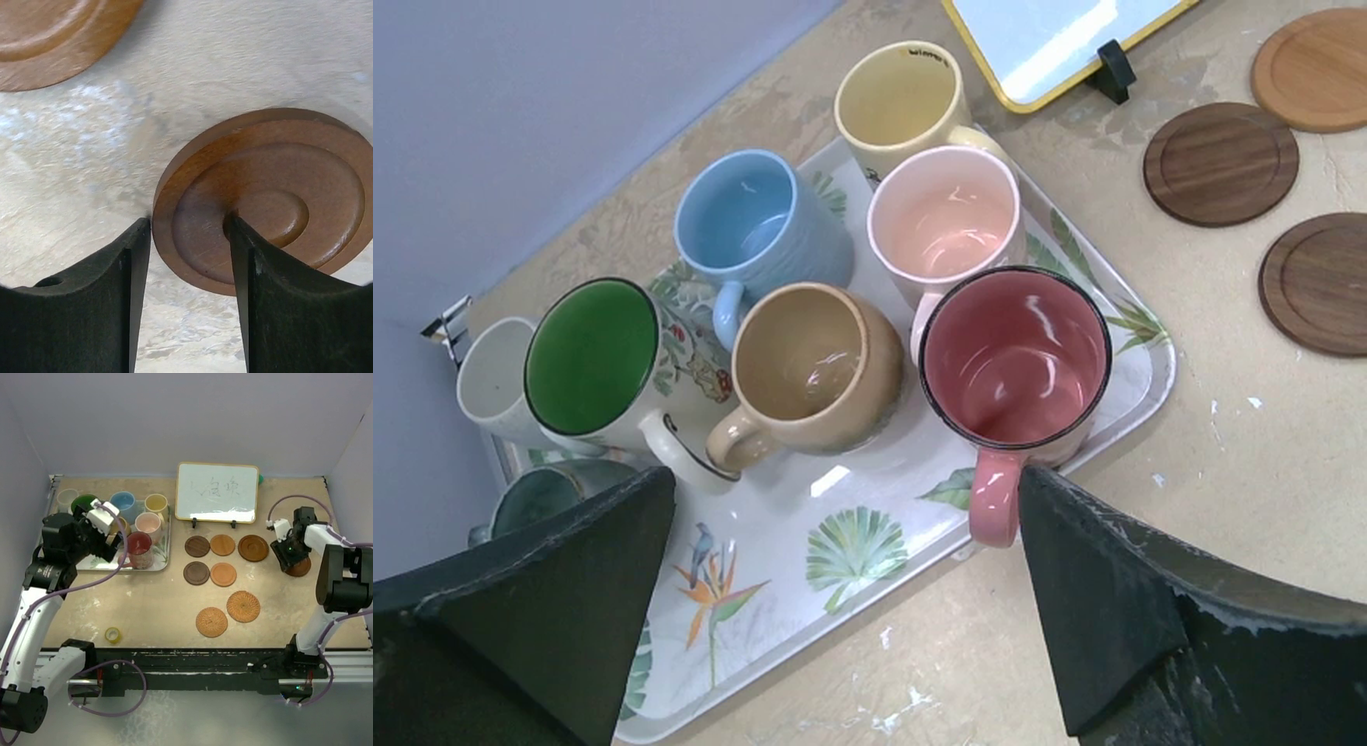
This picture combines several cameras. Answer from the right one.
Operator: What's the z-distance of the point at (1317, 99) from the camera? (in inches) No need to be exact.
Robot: Approximately 15 inches.
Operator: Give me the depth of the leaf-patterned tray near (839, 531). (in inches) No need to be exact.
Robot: Approximately 16 inches.
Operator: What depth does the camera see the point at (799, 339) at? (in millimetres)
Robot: Approximately 388 millimetres.
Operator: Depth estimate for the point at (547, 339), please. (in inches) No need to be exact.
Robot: Approximately 15 inches.
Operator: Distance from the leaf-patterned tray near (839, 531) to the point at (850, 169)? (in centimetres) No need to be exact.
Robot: Approximately 28 centimetres.
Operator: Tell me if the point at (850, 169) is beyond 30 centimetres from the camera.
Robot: Yes.
